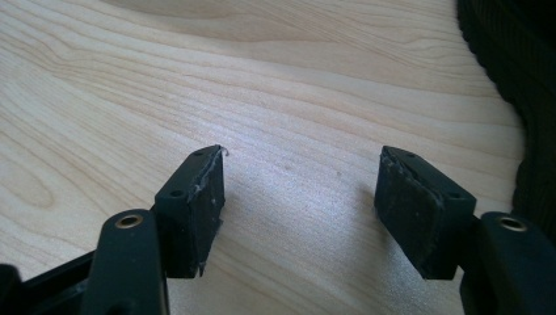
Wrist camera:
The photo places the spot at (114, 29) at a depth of 15.5 cm.
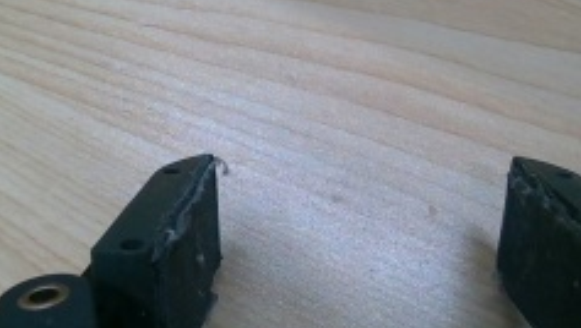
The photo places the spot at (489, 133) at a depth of 12.1 cm.
